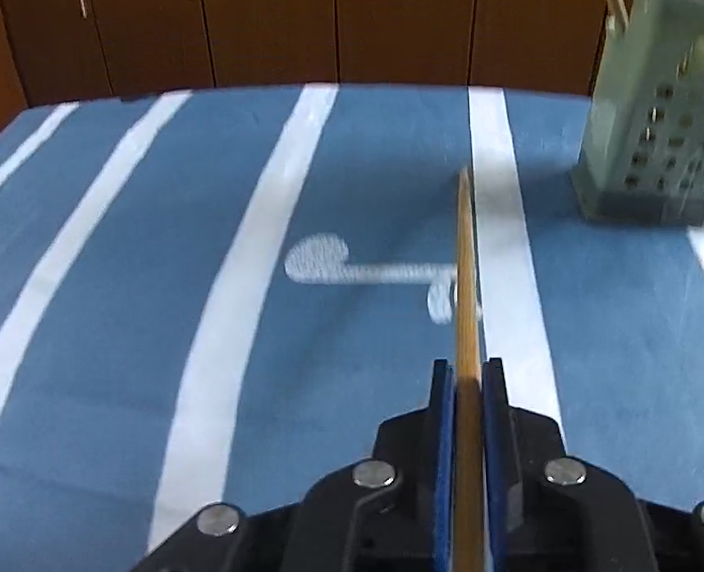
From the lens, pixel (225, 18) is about 1221 millimeters away.
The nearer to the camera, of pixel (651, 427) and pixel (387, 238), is pixel (651, 427).
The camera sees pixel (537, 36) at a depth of 1190 millimeters.
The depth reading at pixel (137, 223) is 284 millimeters.
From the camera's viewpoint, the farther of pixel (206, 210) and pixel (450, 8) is pixel (450, 8).
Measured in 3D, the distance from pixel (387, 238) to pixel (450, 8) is 1163 millimeters.
